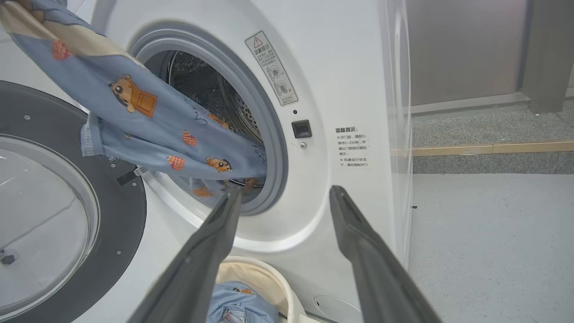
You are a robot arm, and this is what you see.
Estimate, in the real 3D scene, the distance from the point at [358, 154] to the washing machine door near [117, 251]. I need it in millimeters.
Approximately 539 mm.
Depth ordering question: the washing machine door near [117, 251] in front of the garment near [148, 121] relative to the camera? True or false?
False.
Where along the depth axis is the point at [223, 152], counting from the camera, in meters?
Approximately 0.331 m.
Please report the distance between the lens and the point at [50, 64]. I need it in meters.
Approximately 0.201 m.
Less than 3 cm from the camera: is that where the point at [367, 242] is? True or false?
False.
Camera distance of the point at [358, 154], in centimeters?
Approximately 23.6 cm.
